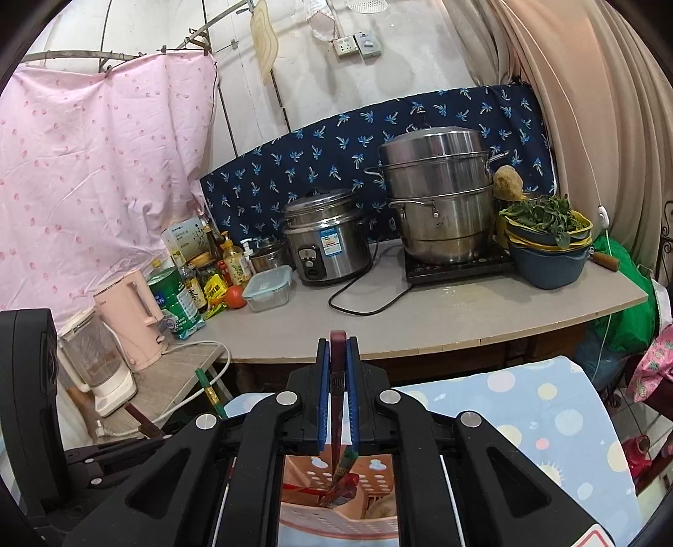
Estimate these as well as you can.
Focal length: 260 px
**Question:** From the camera's point of view, is the maroon chopstick @ 337,370 or the spot at 449,289 farther away?
**Answer:** The spot at 449,289

**Question:** Determine whether the spot at 298,132 is located at a distance greater than 38 cm from the camera.
**Answer:** Yes

**Question:** Is the spot at 295,397 nearer to the camera than the spot at 239,344, or the other way round?
**Answer:** The spot at 295,397

**Question:** Of the spot at 494,277 and the spot at 484,304, which lies nearer to the camera?
**Answer:** The spot at 484,304

**Question:** Can you measure the maroon chopstick @ 337,370 to the spot at 410,201? Answer in cm. Roughly is fine.
**Answer:** 52 cm

**Question:** What is the depth value of the spot at 410,201? Answer in cm. Roughly is fine.
**Answer:** 55 cm

**Question:** The spot at 295,397 and the spot at 484,304: distance? Answer in cm. Roughly is fine.
**Answer:** 52 cm

